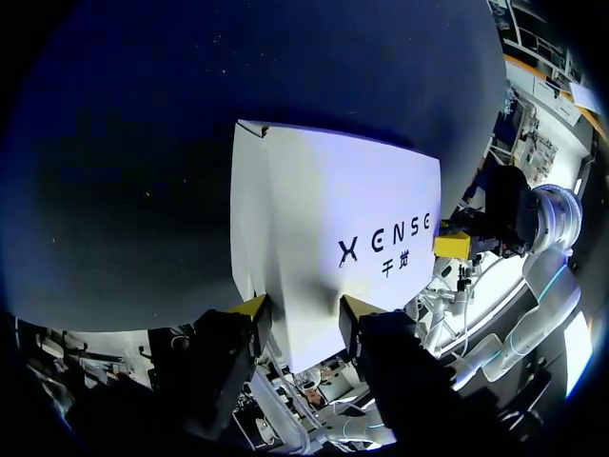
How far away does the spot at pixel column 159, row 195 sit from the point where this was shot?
Approximately 102 millimetres.
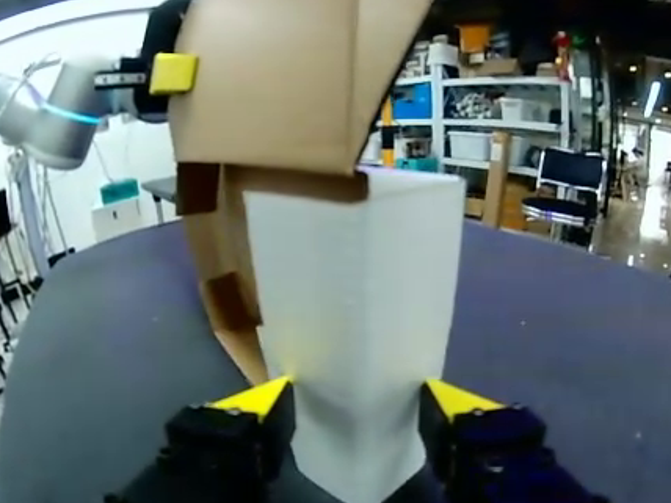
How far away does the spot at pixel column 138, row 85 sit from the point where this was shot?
Approximately 209 millimetres.
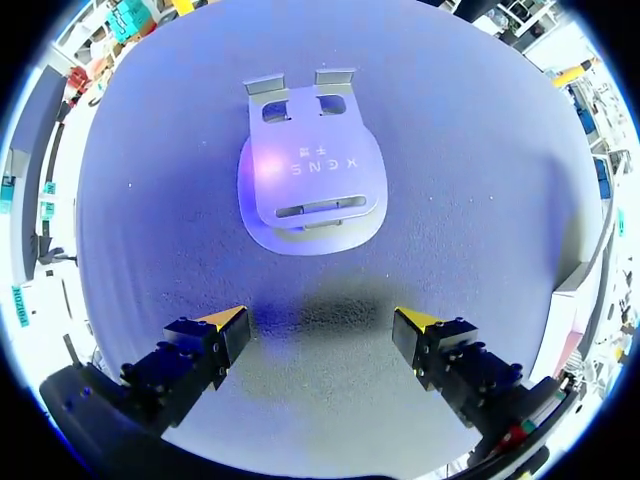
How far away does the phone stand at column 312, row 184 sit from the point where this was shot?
Approximately 94 millimetres.
